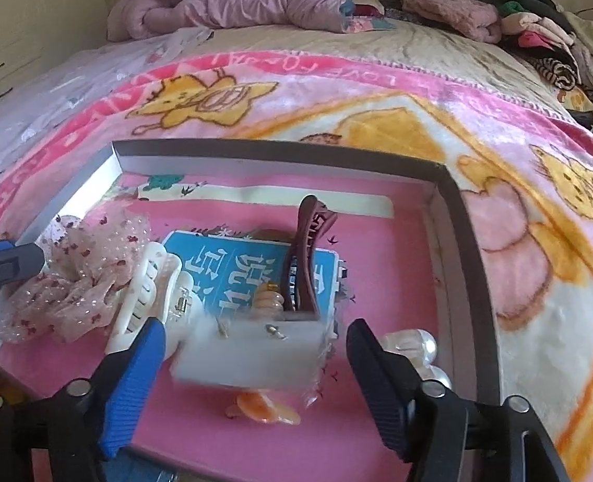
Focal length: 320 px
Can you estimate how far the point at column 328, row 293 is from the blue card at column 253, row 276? approx. 4.7 cm
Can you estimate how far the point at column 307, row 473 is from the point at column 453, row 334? approx. 11.1 cm
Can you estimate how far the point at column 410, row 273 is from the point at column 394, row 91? approx. 35.4 cm
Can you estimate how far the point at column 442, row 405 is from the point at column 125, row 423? approx. 8.2 cm
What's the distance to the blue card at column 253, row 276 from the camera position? approx. 19.6 cm
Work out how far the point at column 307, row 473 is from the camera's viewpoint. approx. 12.0 cm
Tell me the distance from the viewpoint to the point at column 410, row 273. approx. 20.5 cm
